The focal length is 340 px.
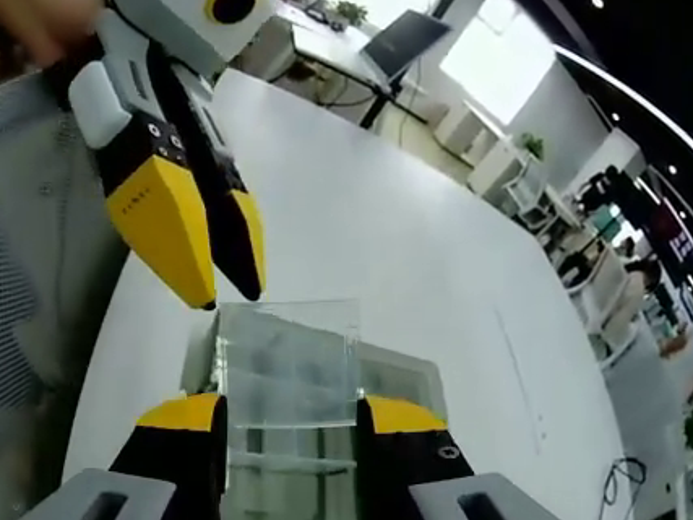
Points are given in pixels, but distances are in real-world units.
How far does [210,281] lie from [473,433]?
1.266ft

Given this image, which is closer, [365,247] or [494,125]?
[365,247]

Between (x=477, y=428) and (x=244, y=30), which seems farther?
(x=477, y=428)

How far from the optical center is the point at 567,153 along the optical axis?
494.0cm

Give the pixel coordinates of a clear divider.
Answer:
(289, 368)

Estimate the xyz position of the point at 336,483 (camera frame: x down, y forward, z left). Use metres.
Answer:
(0.177, 0.231, 0.001)

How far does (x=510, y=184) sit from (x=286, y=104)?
3.366 metres

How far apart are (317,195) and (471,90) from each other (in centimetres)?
511.6

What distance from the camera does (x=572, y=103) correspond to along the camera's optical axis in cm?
445.0

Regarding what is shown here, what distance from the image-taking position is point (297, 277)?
0.362 metres

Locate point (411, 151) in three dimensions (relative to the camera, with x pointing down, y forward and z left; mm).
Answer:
(-1155, 3562, -729)

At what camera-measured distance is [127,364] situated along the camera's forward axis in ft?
0.666

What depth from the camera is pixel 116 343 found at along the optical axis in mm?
207

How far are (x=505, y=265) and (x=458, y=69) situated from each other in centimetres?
471.2

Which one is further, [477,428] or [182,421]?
[477,428]

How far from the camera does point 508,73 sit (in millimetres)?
4321

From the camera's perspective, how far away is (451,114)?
446.1 cm

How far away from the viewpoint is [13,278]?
140mm
